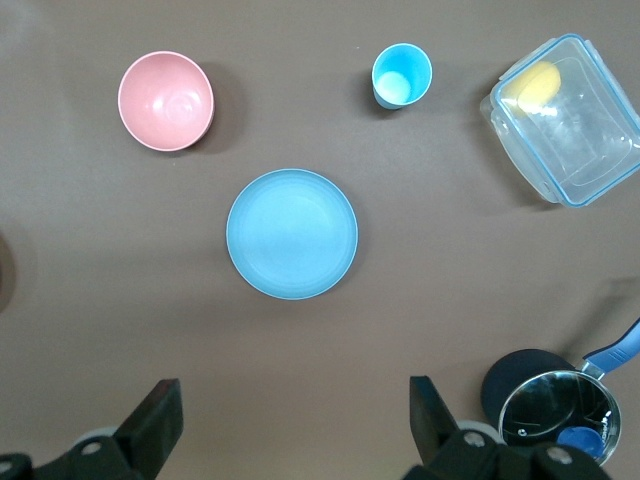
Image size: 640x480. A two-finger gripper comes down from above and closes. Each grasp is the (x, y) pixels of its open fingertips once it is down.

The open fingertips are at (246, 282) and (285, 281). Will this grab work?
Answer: No

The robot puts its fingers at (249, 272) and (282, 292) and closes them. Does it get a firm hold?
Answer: No

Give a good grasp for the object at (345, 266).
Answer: [[257, 298], [274, 265]]

